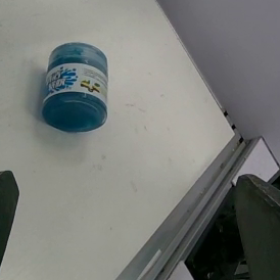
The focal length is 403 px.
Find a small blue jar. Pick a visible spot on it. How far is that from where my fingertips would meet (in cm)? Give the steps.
Where the fingertips would meet: pixel (123, 182), depth ≈ 14.9 cm
Small blue jar: pixel (75, 85), depth ≈ 38.0 cm
Ahead = object depth - fingertip depth = 38.0 - 14.9 = 23.1 cm
Right of the fingertips ≈ -5.5 cm
Down from the fingertips ≈ -6.5 cm
Distance = √(ahead² + right² + down²) = √(23.1² + (-5.5)² + (-6.5)²) = 24.6 cm
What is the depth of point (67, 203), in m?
0.392
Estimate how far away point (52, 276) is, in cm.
34.8
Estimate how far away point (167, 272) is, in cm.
45.2
